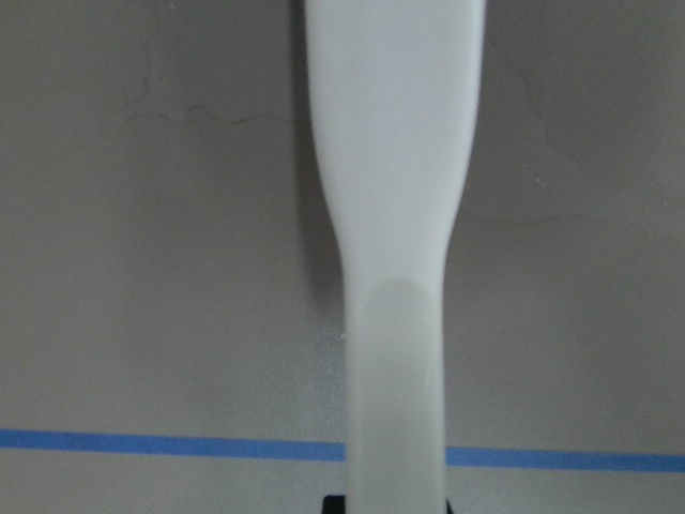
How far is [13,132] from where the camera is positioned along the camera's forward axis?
0.575 ft

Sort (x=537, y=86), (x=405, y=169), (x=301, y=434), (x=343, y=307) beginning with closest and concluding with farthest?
(x=405, y=169), (x=537, y=86), (x=343, y=307), (x=301, y=434)

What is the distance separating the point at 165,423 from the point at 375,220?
0.498 feet

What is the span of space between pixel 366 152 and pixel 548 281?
0.371ft

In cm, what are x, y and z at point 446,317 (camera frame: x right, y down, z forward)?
(4.2, 2.6, 20.4)

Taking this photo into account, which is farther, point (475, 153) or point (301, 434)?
point (301, 434)

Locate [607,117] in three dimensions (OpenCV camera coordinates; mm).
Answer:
(95, -50, 178)

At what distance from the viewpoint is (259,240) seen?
191 mm

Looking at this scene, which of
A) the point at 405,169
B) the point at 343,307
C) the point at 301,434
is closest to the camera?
the point at 405,169

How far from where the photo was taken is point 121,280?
196 mm

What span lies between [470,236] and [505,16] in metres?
0.077

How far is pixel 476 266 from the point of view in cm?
19.6

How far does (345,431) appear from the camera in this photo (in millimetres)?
222

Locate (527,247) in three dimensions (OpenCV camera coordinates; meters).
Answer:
(0.072, -0.003, 0.194)

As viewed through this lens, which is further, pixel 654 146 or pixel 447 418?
pixel 447 418

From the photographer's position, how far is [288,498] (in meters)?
0.234

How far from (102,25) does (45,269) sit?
0.095 meters

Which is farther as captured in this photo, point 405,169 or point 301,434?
point 301,434

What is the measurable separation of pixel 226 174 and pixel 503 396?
0.492 ft

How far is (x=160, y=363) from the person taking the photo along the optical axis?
20.9 cm

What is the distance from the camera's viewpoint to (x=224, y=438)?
0.728 feet

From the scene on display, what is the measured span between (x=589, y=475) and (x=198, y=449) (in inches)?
7.18

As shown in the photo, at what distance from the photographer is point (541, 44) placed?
169 millimetres
